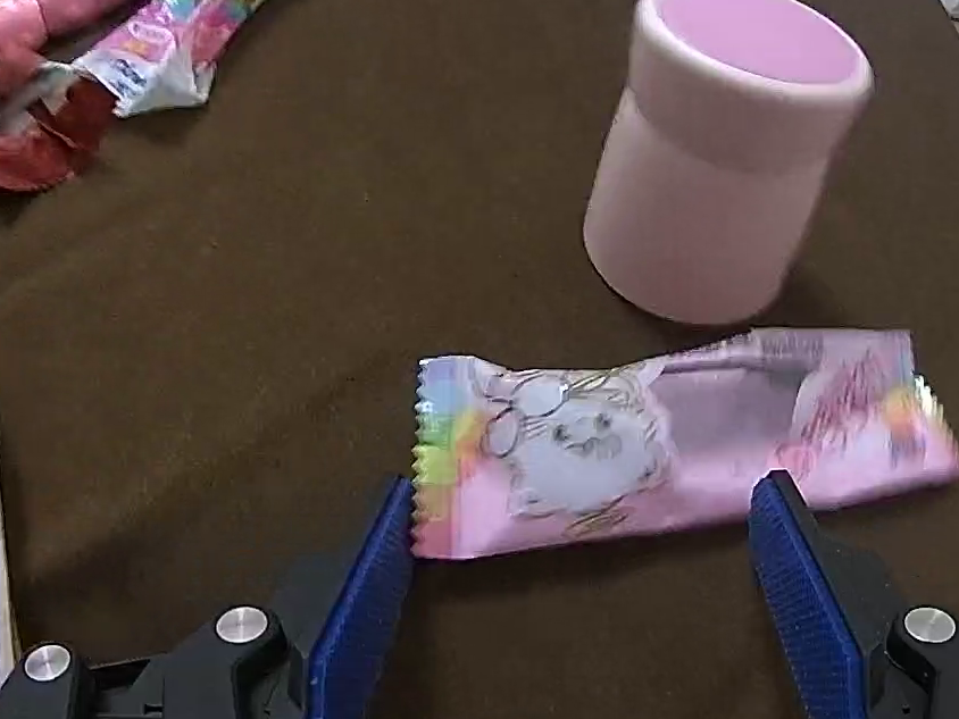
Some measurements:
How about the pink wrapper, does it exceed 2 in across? No
